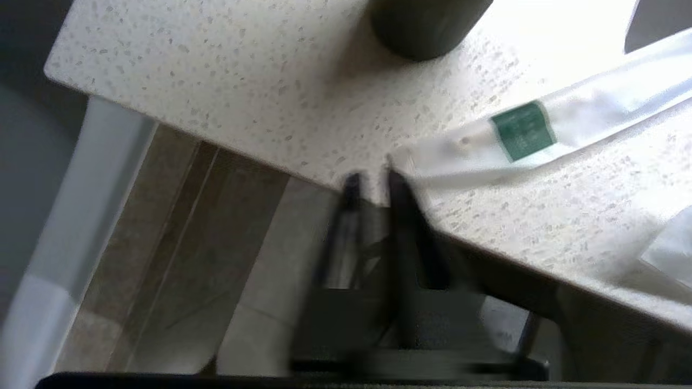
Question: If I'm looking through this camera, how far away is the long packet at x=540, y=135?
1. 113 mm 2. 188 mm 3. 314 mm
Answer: 2.

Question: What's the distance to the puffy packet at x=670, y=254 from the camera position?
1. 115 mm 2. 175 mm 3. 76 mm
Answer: 2.

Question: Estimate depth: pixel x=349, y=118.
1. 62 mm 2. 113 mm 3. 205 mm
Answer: 3.

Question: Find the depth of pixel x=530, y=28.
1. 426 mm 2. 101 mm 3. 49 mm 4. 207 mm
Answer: 4.

